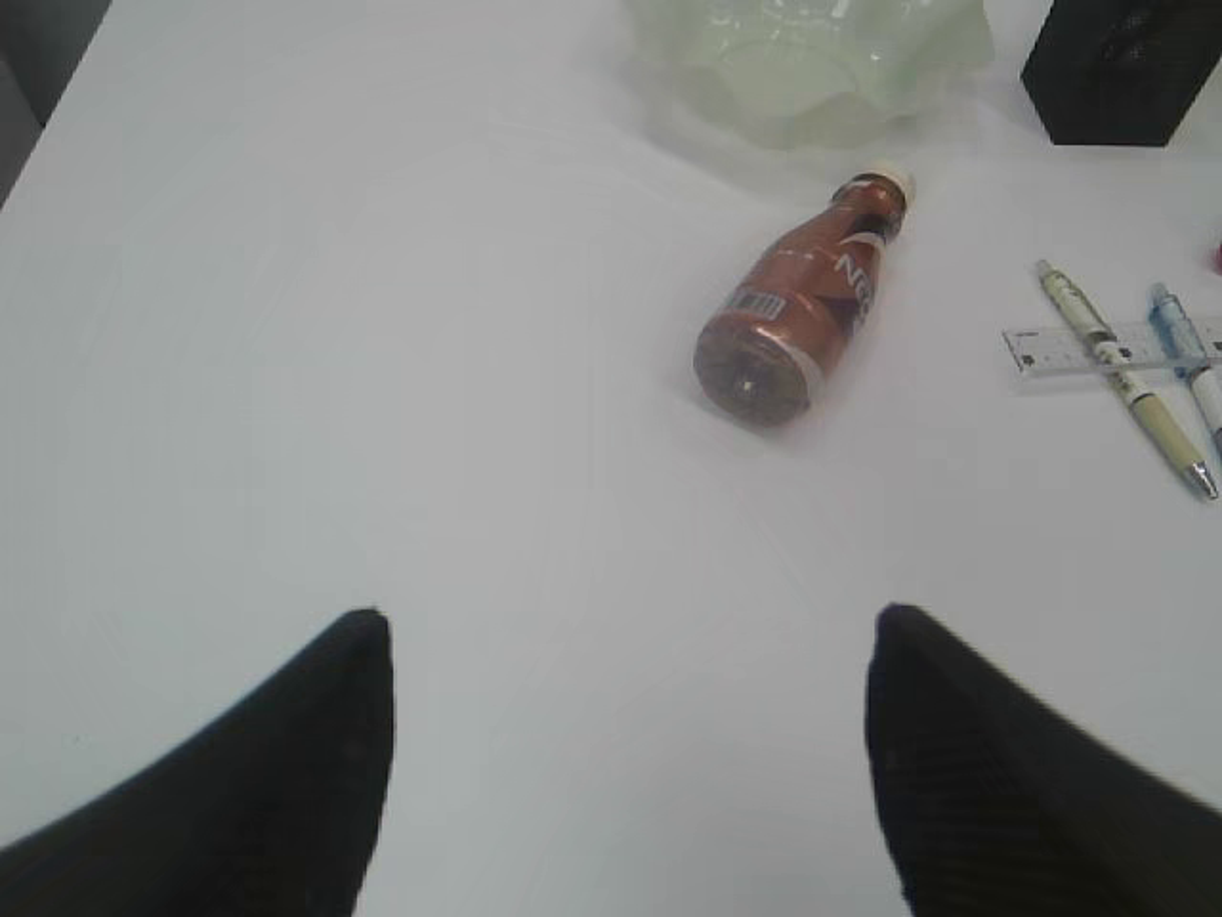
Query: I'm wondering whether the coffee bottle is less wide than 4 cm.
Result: No
